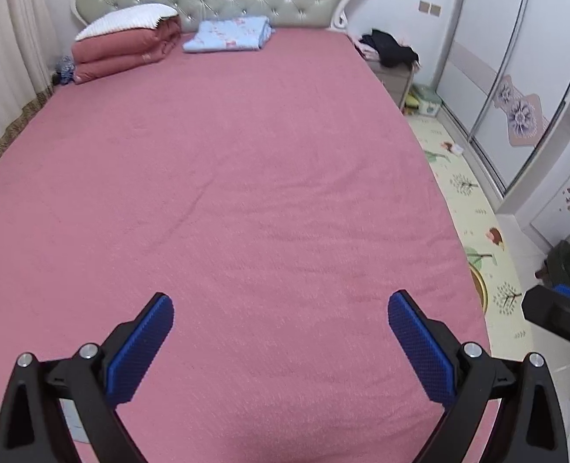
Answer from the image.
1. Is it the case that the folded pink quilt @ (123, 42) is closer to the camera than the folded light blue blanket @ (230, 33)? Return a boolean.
true
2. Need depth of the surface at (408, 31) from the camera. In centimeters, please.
I'd estimate 143.0 centimeters.
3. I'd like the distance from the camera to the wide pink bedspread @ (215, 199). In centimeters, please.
The wide pink bedspread @ (215, 199) sits about 59.9 centimeters away.
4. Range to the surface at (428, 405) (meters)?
Close to 0.355 meters.
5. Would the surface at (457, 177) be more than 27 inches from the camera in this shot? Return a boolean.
true
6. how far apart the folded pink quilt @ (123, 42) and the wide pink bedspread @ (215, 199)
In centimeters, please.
Looks like 121.8 centimeters.
